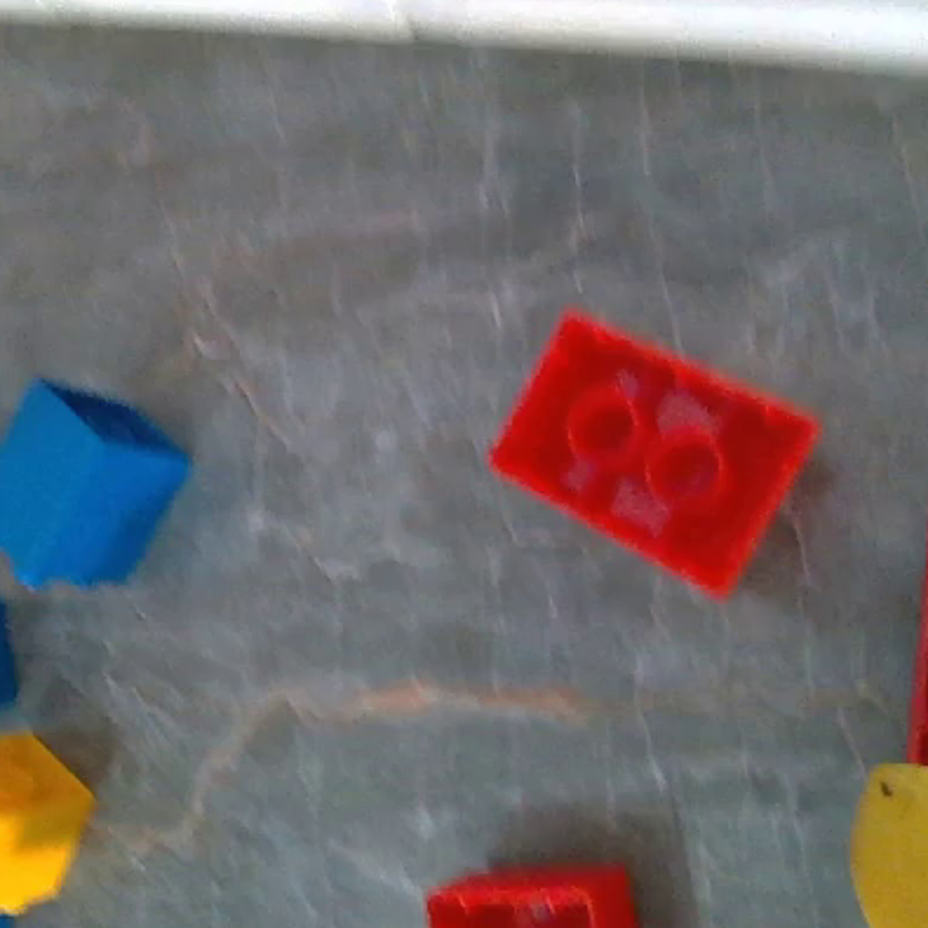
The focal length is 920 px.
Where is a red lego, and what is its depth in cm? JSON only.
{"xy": [666, 454], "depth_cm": 15.5}
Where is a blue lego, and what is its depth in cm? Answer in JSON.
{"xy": [81, 482], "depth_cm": 21.2}
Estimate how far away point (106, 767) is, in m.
0.23
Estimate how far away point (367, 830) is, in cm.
19.5
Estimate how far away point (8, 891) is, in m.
0.22
